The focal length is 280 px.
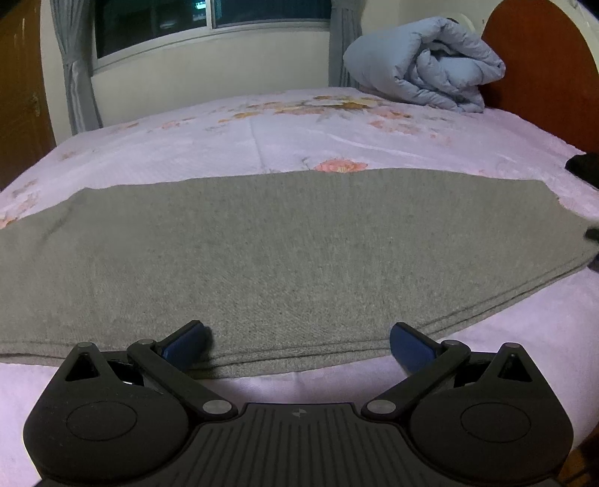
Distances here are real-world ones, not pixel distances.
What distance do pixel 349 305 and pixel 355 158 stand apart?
0.23 meters

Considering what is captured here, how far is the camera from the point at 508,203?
0.737 feet

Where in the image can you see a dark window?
(210, 14)

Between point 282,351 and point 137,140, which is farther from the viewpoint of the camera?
point 137,140

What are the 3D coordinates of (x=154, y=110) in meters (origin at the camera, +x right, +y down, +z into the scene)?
(-0.910, -0.926, 1.389)

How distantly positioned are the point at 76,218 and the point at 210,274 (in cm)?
21.5

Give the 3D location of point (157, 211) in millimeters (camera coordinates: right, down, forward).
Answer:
(-133, -44, 234)

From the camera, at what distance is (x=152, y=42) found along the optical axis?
1148 millimetres

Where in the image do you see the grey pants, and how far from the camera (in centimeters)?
(261, 255), 18.0 centimeters

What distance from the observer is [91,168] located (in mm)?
440

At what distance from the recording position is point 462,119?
0.64 metres

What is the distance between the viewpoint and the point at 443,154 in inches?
13.76

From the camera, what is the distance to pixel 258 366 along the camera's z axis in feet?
0.40

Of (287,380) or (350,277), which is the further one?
(350,277)

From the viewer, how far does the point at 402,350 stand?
114mm

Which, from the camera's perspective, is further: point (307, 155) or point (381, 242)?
point (307, 155)

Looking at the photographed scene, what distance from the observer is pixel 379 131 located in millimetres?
445

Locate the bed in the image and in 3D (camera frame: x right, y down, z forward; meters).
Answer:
(299,131), at (-0.001, -0.216, 0.438)

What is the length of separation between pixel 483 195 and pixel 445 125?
1.352 ft

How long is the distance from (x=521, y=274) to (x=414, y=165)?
7.80 inches
